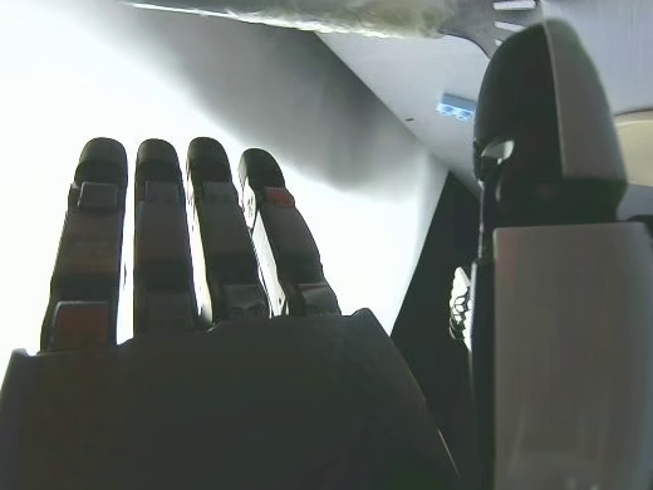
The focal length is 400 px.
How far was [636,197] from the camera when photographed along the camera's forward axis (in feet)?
1.518

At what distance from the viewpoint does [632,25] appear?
0.217m

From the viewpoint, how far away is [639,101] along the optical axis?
0.915 ft

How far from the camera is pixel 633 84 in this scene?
0.263m

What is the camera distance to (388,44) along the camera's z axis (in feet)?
0.962

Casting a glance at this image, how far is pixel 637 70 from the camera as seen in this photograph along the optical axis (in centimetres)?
25.1
